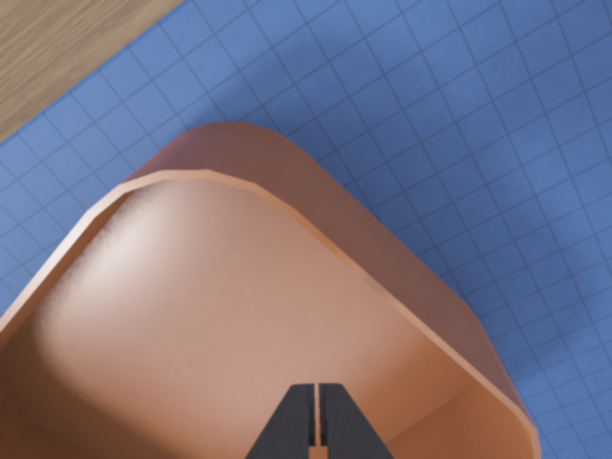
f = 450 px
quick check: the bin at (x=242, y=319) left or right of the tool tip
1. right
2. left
2. left
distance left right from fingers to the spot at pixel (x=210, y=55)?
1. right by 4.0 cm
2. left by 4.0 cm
2. left by 4.0 cm
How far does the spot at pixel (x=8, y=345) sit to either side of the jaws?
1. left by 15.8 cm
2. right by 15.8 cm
1. left by 15.8 cm
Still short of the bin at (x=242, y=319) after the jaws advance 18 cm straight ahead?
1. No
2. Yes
1. No
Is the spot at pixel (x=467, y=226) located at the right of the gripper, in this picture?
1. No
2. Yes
2. Yes
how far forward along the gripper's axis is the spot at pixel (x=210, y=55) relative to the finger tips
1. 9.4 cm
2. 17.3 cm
1. 9.4 cm
